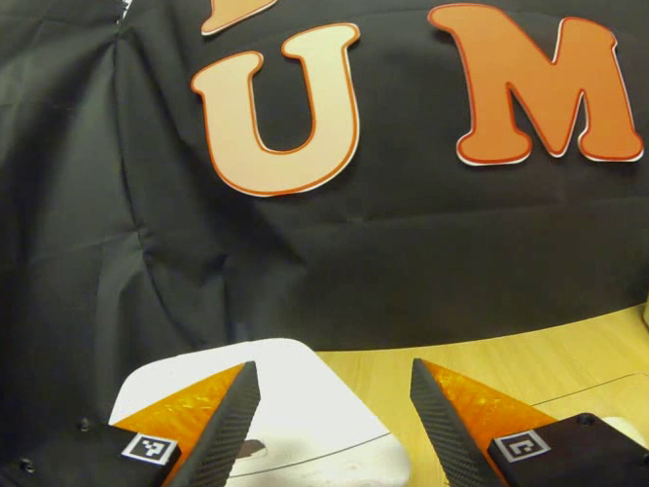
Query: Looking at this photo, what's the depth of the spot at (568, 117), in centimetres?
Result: It's roughly 14.6cm from the lens.
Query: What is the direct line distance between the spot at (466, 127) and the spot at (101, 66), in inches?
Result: approx 22.5in
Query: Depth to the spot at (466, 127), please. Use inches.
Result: Maybe 7.1in.
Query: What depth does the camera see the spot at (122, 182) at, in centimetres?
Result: 37.2cm from the camera.
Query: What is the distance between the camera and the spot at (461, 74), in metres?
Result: Its depth is about 0.171m.
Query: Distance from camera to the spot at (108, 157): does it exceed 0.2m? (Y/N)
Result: Y
